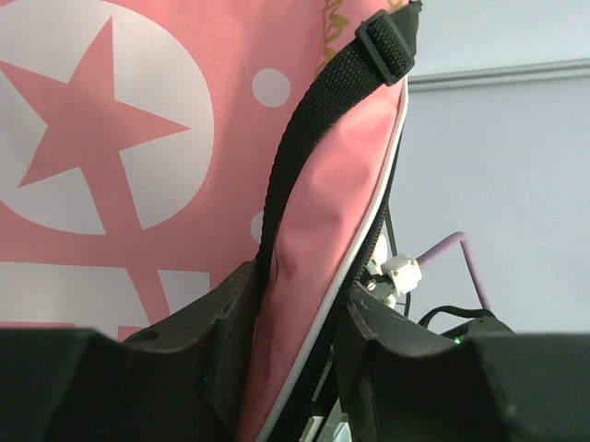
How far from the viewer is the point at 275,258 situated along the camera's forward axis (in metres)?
0.120

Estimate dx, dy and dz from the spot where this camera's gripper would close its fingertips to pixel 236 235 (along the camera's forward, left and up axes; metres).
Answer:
(0.030, 0.028, 0.014)

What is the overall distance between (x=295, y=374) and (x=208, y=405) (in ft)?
0.117

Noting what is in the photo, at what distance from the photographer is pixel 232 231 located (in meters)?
0.180

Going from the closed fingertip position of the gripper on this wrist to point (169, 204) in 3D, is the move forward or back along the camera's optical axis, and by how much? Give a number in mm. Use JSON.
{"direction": "forward", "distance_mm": 33}

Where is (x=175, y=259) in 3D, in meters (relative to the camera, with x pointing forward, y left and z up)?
(0.181, 0.061, -0.018)

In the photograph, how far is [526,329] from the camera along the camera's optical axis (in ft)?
2.482

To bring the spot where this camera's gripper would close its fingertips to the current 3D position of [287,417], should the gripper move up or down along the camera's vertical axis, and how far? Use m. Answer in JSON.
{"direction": "down", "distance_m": 0.036}

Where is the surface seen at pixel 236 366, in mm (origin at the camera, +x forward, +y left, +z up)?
(100, 17, -40)

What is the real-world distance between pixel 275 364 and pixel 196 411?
4.4 centimetres

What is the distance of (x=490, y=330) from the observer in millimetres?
227

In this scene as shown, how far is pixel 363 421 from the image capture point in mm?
77

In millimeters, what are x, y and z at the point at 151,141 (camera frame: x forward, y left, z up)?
(183, 74, 42)

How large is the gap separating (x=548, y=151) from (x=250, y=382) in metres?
0.856

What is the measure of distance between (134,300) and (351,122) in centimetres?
13.9

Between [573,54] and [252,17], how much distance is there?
783mm

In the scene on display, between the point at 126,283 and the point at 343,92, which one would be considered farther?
the point at 126,283

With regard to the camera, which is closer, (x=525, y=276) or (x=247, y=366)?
(x=247, y=366)

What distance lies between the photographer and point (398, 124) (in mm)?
106

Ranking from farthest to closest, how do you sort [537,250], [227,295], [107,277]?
[537,250] > [107,277] > [227,295]

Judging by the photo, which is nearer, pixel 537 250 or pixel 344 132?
pixel 344 132

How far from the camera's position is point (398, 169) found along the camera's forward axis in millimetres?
874

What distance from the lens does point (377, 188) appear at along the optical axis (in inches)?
4.11

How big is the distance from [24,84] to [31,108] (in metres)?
0.011

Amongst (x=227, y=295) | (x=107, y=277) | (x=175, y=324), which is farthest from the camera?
(x=107, y=277)

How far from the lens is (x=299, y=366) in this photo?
10.0cm

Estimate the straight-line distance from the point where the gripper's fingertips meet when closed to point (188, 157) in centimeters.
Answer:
8.3
